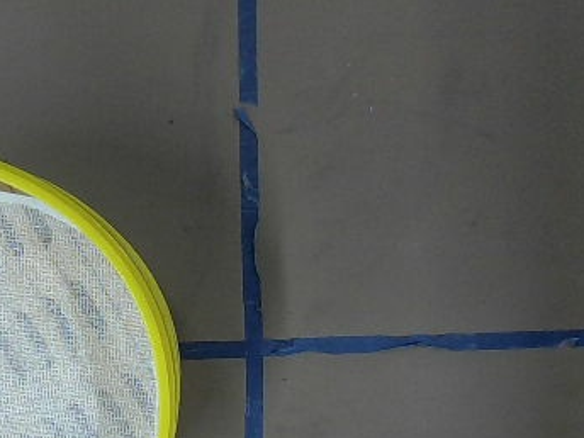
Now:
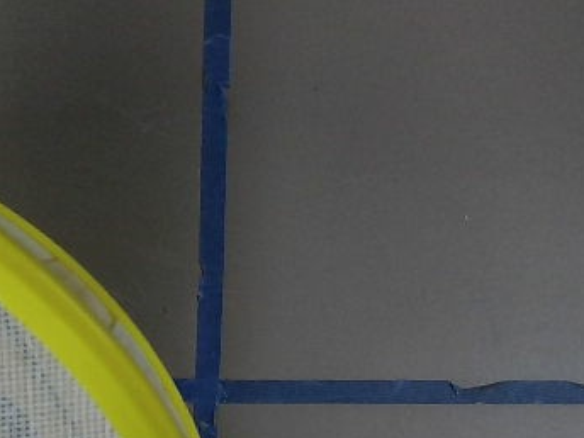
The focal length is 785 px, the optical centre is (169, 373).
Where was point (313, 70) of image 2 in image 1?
out of view
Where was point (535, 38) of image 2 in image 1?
out of view
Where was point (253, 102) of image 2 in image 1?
out of view
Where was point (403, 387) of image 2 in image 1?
out of view
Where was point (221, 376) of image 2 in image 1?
out of view
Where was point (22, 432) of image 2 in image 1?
out of view
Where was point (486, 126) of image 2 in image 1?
out of view
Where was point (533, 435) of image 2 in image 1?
out of view
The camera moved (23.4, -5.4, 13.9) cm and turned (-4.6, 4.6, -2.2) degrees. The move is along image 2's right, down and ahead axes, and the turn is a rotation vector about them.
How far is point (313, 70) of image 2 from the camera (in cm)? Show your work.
Same point in image 1: out of view, so can't triangulate
Depth: about 29.8 cm
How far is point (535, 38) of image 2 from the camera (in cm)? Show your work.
Same point in image 1: out of view, so can't triangulate
Depth: about 29.9 cm
